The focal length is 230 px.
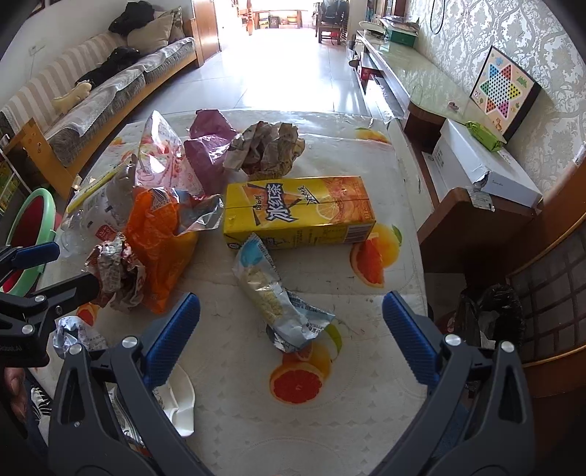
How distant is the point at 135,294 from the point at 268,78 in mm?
1752

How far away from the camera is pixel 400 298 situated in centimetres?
9.3

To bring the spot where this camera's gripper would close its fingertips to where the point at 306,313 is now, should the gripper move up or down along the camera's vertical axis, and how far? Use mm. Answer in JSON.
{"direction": "down", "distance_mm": 26}

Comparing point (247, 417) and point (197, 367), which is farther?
point (197, 367)

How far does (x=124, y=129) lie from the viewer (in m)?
0.353

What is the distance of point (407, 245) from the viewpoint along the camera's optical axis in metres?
0.209

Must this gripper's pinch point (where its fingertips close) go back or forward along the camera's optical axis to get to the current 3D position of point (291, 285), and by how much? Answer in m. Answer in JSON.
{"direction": "forward", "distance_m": 0.062}

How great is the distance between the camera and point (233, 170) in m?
0.210

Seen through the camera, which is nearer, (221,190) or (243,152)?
(243,152)

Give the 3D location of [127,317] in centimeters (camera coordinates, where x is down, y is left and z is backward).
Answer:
(8.8, 16.4, -16.8)

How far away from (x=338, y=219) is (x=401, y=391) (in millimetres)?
162

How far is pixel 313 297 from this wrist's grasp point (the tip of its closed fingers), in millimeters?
63

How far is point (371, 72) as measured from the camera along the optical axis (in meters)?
0.941

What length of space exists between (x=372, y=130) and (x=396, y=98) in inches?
22.09

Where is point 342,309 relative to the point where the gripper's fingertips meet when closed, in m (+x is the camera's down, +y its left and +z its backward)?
(0.032, -0.042, -0.050)

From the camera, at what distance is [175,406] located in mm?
118

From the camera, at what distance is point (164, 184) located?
20.1 centimetres

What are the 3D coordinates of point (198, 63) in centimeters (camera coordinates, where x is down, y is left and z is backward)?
(-169.5, 94.8, -169.5)

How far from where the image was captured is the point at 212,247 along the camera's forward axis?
0.211m

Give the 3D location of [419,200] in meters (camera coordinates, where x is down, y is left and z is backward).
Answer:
(-0.075, -0.336, -0.523)

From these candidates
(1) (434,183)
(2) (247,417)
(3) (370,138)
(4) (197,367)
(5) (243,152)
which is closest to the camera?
(2) (247,417)

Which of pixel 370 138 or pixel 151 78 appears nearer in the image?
pixel 370 138

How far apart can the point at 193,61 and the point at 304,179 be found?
243.8 cm

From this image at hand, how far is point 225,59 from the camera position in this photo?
184.1 cm

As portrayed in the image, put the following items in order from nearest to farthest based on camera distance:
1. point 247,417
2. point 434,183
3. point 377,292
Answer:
point 247,417 → point 377,292 → point 434,183

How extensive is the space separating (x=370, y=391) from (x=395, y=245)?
140mm

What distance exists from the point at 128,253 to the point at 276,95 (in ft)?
4.656
